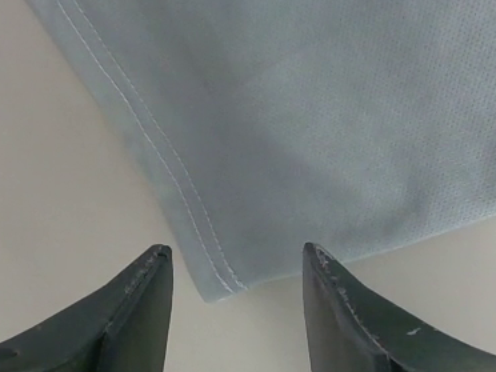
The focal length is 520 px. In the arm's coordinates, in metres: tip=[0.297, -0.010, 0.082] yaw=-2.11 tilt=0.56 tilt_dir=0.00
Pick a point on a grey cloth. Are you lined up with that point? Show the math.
Grey cloth: at (356, 62)
Going straight down, the gripper lands at: (289, 176)
Offset right in the image ≈ 0.023 m
Offset up in the image ≈ 0.045 m
Image right, in the arm's axes = (cos(yaw), sin(yaw)) = (cos(-2.11), sin(-2.11)) = (-0.513, -0.858)
Image up, in the arm's axes = (-sin(yaw), cos(yaw)) = (0.858, -0.513)
Move = offset right · image right + offset up · image up = 0.023 · (-0.513, -0.858) + 0.045 · (0.858, -0.513) = (0.027, -0.043) m
New position = tip + move = (0.297, -0.010) + (0.027, -0.043) = (0.324, -0.053) m
Distance to move = √(0.027² + (-0.043)²) = 0.051 m
Lined up (within 0.02 m)? 0.051 ≥ 0.02, so no
